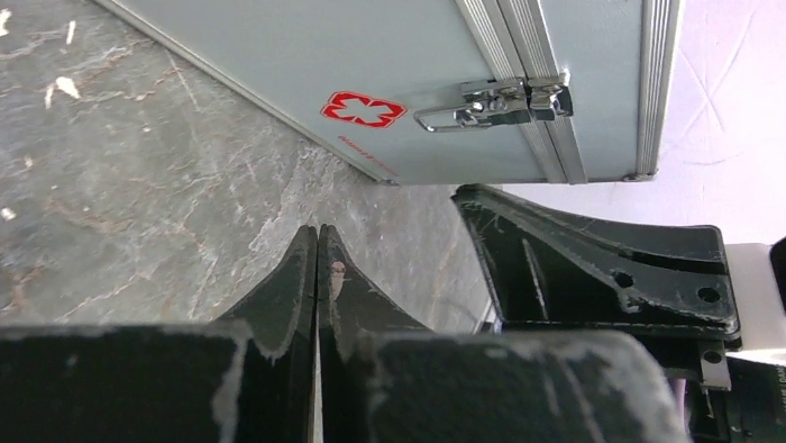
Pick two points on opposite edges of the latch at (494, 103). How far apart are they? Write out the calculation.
True size ≈ 6.1 cm
Endpoints: (415, 111), (569, 96)
Size in the image = √((569 − 415)² + (111 − 96)²) = 155 px
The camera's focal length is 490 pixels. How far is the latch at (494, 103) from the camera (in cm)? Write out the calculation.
Distance = focal length × true size / size in the image = 490 × 6.1 / 155 = 19.3 cm
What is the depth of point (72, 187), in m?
0.15
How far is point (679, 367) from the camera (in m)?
0.22
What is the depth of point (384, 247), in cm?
34.3
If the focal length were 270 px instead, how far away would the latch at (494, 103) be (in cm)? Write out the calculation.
Distance = focal length × true size / size in the image = 270 × 6.1 / 155 = 10.6 cm
